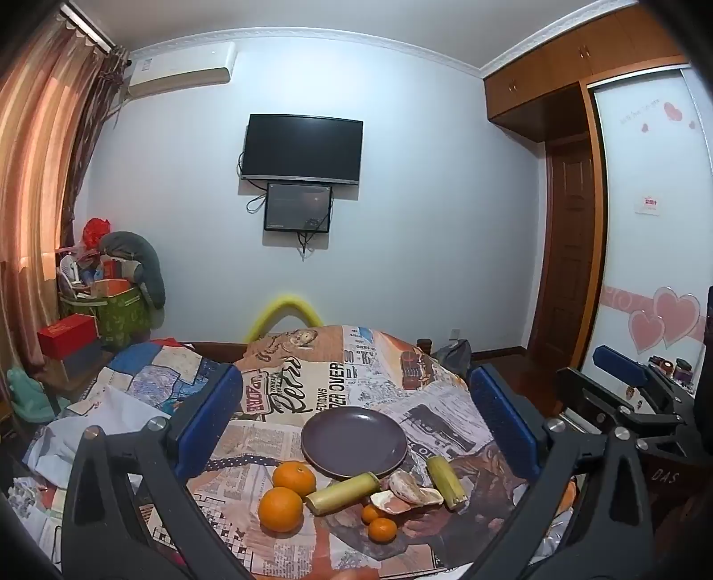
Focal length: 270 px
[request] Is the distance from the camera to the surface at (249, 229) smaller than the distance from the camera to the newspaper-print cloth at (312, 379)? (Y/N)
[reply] N
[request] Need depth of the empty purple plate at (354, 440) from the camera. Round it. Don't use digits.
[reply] Forty-six centimetres
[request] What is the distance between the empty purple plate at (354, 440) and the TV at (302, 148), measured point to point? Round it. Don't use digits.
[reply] One hundred fifty-six centimetres
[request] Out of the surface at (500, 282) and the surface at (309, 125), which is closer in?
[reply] The surface at (309, 125)
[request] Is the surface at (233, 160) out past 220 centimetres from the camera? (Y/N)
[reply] N
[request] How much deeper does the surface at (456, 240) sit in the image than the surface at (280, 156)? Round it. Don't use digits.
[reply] Forty-five centimetres
